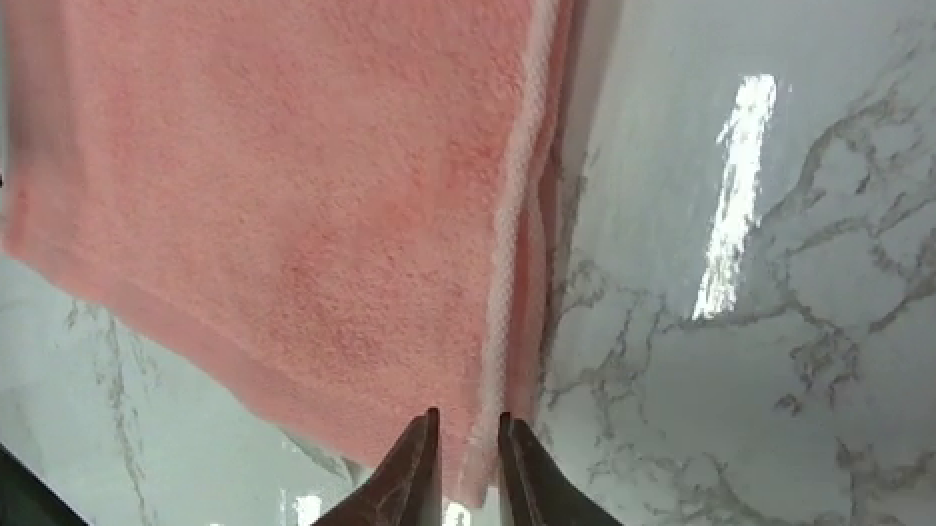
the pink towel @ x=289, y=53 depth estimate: 0.18 m
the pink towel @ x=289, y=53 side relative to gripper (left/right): left
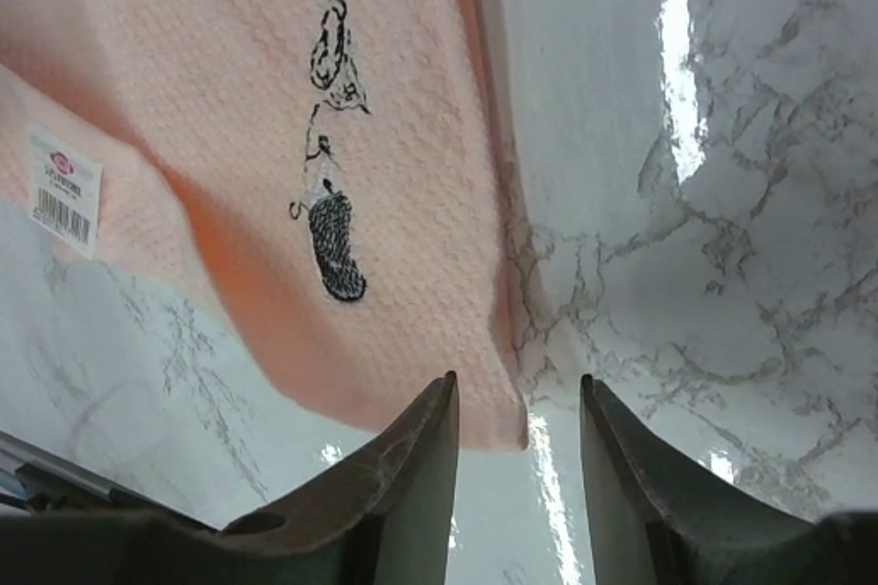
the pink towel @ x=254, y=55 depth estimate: 0.18 m
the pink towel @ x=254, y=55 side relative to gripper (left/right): left
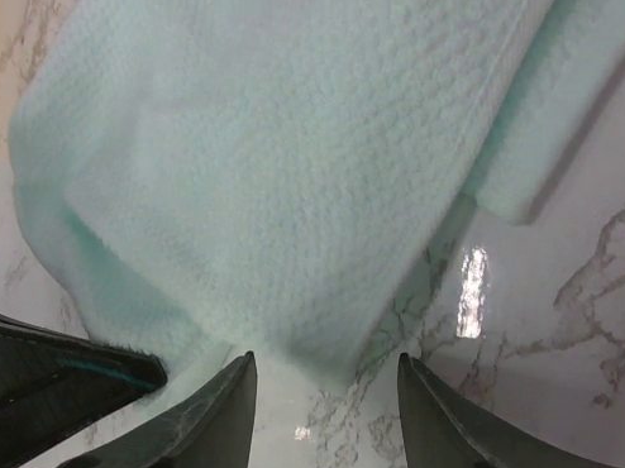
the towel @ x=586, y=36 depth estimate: 0.12 m
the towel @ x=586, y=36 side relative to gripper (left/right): right
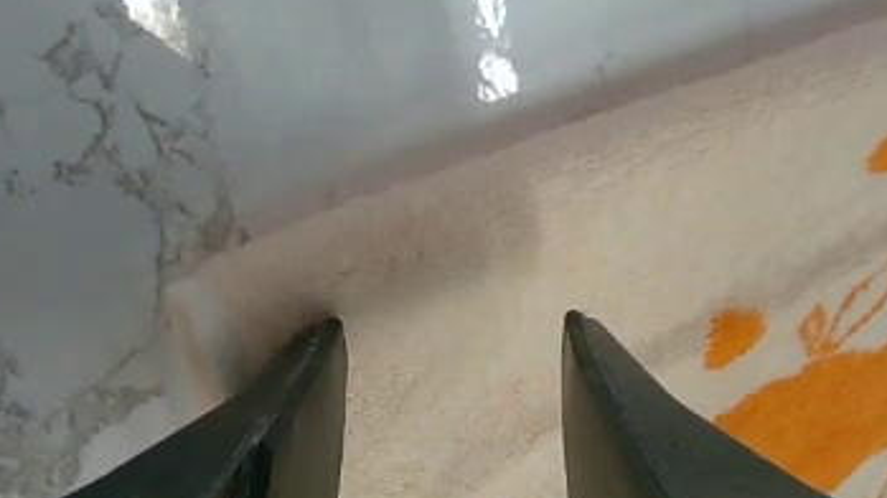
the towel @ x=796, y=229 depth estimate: 0.22 m
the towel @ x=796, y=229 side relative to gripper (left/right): right
